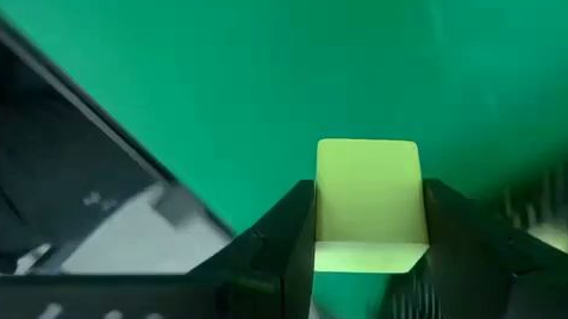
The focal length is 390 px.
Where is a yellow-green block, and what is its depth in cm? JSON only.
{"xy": [366, 205], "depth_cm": 9.9}
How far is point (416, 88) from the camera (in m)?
0.201
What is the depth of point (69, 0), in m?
0.210
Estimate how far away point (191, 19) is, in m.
0.204
